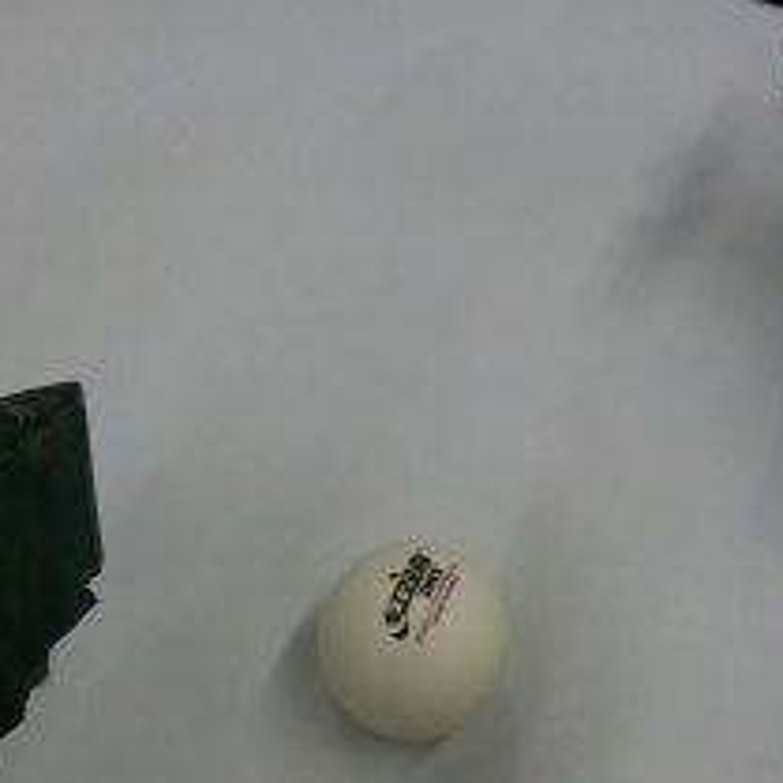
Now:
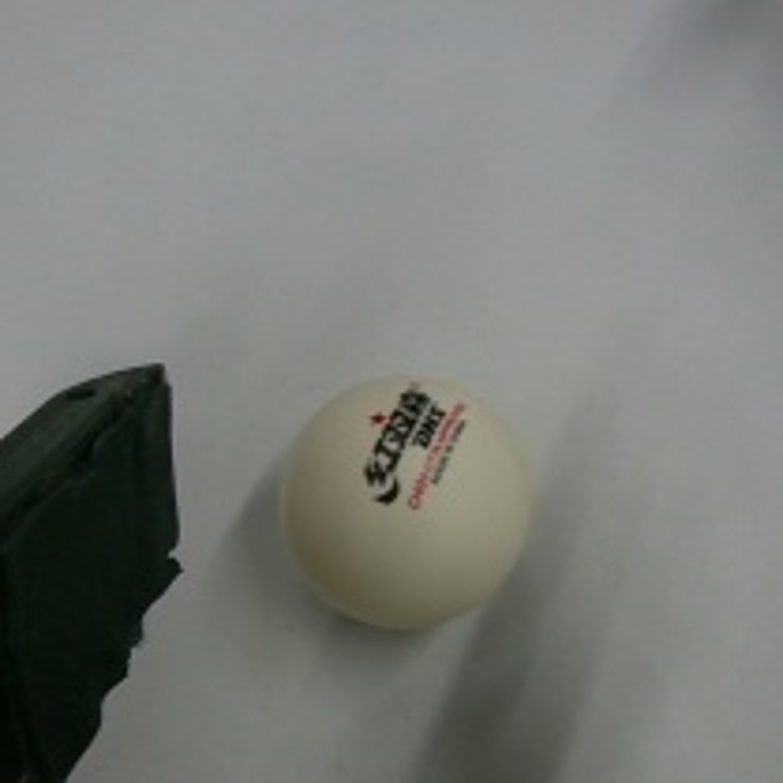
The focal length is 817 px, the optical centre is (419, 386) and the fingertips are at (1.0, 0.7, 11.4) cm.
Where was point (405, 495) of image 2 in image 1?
[413, 633]
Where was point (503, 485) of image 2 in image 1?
[489, 626]
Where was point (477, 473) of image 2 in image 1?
[468, 616]
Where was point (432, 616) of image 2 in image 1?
[434, 727]
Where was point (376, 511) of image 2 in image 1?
[391, 645]
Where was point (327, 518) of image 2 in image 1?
[354, 651]
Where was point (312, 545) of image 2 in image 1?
[342, 671]
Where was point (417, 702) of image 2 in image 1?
out of view
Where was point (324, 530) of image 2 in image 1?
[351, 659]
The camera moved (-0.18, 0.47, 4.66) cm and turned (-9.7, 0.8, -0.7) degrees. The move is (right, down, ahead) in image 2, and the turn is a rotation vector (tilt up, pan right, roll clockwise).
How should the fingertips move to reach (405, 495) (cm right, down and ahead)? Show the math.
Same point in image 1: (413, 633)
Lens distortion: small
With the camera's turn undone = (413, 633) rotated by (9.7, -0.8, 0.7) degrees = (400, 488)
Parallax in y = 488 - 495 = -7 px, too small to triangulate
Depth ≈ 11.4 cm
Right of the camera = (x - centre x) * depth / focal length = (405 - 419) * 11.4 / 817 = -0.2 cm
Down from the camera = (y - centre y) * depth / focal length = (495 - 386) * 11.4 / 817 = 1.5 cm
Offset = (right, down, depth) - fingertips = (-0.2, 1.5, 11.4) - (1.0, 0.7, 11.4) = (-1.2, 0.8, 0.0) cm
If I closed now, would that point be between the fingertips? yes
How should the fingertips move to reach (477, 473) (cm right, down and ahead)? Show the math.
Same point in image 1: (468, 616)
Lens distortion: small
With the camera's turn undone = (468, 616) rotated by (9.7, -0.8, 0.7) degrees = (453, 473)
Parallax in x = 453 - 477 = -24 px
Pixels from centre = 453 - 419 = 34 px
Depth = (focal length * move right - pixels from centre * move ahead) / parallax = (817 * (-0.18) - 34 * 4.66) / (-24) = (-147.06 - 158.44) / (-24) = -305.5 / (-24) = 12.7 cm
Right of the camera = (x - centre x) * depth / focal length = (477 - 419) * 12.7 / 817 = 0.9 cm
Down from the camera = (y - centre y) * depth / focal length = (473 - 386) * 12.7 / 817 = 1.4 cm
Offset = (right, down, depth) - fingertips = (0.9, 1.4, 12.7) - (1.0, 0.7, 11.4) = (-0.1, 0.7, 1.3) cm
If I closed now, would that point be between the fingertips? maybe
